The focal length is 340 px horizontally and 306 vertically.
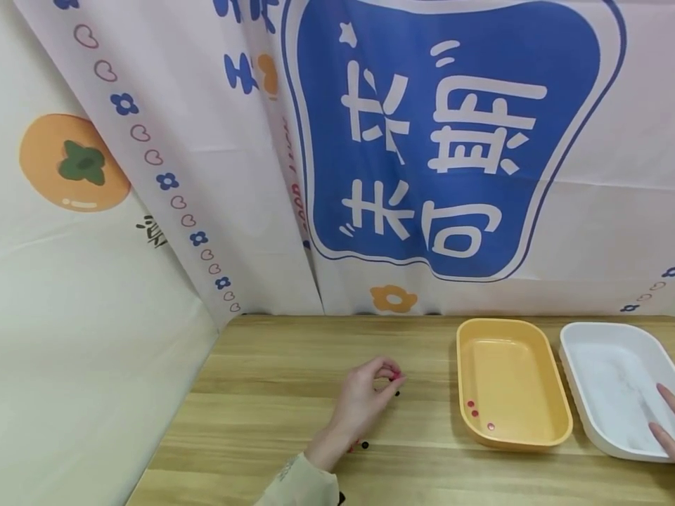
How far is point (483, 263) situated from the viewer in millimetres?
575

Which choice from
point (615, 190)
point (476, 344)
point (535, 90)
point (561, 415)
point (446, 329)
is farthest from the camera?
point (446, 329)

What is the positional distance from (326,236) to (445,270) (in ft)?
0.787

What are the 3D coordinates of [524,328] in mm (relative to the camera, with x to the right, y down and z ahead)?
(363, 164, 619)

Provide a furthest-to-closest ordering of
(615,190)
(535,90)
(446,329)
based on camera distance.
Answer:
(446,329), (615,190), (535,90)

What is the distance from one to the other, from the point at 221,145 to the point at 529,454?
696mm

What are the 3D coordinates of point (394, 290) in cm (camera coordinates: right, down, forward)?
(12.1, 9.0, 71.0)

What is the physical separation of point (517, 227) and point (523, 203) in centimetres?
4.8

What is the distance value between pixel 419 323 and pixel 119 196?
61.2 centimetres

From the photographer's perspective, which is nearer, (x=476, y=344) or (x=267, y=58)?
(x=267, y=58)

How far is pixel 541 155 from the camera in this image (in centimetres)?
42.1

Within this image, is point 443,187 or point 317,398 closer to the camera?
point 443,187

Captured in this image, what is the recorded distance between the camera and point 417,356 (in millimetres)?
675

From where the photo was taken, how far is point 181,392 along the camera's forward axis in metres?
0.680

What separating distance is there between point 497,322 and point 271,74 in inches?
23.68

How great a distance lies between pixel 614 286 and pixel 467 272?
29.6cm

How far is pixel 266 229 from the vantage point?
0.630 metres

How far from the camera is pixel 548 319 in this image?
680mm

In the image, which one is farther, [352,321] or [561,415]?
[352,321]

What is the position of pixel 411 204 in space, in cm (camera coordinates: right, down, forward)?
(12.0, -8.7, 54.1)

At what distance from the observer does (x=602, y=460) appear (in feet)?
1.523

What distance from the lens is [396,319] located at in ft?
2.531

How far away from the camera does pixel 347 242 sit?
2.142ft
